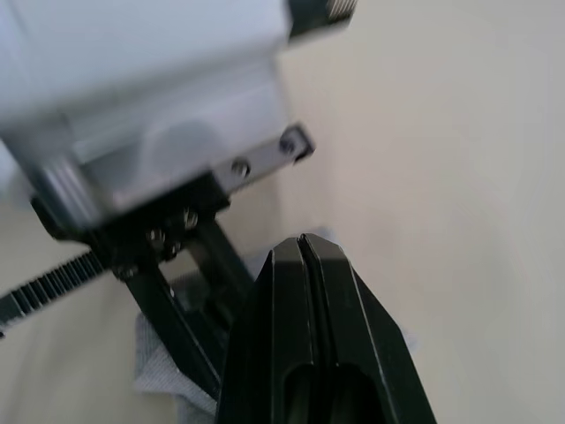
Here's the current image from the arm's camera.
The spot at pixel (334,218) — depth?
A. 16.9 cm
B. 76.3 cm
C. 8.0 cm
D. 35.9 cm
A.
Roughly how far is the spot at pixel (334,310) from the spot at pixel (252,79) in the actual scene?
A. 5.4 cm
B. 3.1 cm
A.
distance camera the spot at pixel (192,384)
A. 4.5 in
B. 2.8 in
A.
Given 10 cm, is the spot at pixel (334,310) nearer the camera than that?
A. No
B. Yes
B.
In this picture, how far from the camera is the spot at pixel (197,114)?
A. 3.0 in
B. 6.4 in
A.
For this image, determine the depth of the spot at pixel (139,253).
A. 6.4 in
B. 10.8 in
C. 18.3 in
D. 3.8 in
D.
